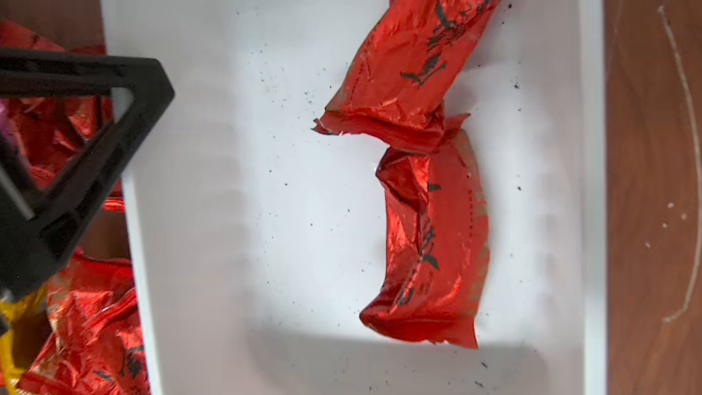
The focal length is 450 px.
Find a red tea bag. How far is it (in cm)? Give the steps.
Pixel: (436, 207)
Edge pixels: (418, 340), (440, 145)
Size in the image = √((440 − 418)² + (340 − 145)²) = 196 px
Actual size ≈ 7.5 cm
Depth = focal length × actual size / size in the image = 450 × 7.5 / 196 = 17.2 cm
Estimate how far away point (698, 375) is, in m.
0.183
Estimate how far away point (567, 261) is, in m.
0.190
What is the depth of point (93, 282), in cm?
22.3
